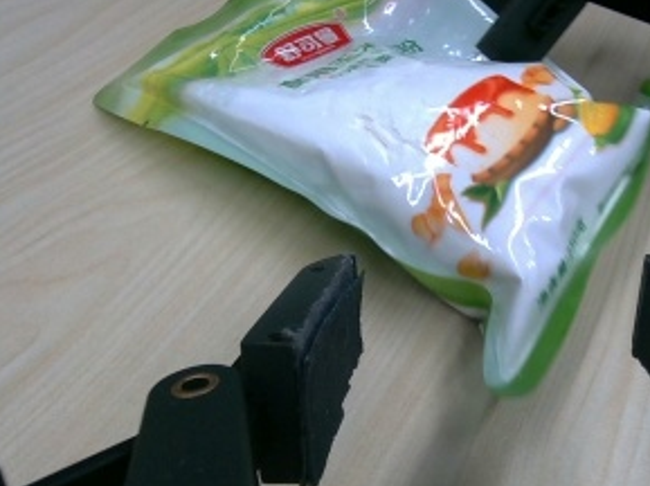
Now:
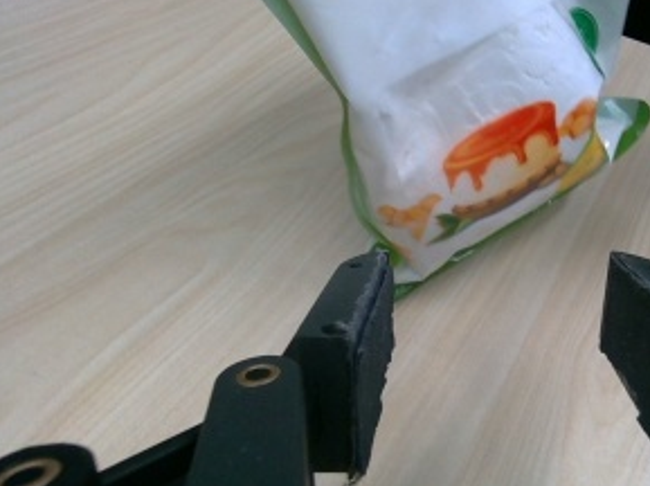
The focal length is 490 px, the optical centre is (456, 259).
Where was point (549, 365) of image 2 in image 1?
[512, 459]
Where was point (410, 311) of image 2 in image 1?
hidden
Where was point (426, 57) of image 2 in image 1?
moved
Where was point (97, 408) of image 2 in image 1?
out of view
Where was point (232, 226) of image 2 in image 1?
[89, 271]
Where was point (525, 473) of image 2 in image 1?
out of view
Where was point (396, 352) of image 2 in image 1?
hidden
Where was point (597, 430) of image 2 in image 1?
out of view
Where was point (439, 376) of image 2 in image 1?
out of view
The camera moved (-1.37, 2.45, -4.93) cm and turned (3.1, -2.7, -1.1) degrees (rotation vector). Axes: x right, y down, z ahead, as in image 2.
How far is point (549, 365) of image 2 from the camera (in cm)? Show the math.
Same point in image 1: (512, 459)
Lens distortion: small
Corrected for the turn = (512, 459) rotated by (-3.1, 2.7, 1.1) degrees = (533, 493)
Disparity in y = 493 - 365 = 128 px
Pixels from centre = 493 - 259 = 234 px
Depth = (focal length * move down - pixels from centre * move ahead) / disparity = (490 * 2.45 - 234 * (-4.93)) / 128 = (1200.5 - (-1153.62)) / 128 = 2354.12 / 128 = 18.4 cm
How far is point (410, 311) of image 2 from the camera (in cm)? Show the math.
Same point in image 1: hidden, so can't triangulate
Estimated depth ≈ 19.1 cm
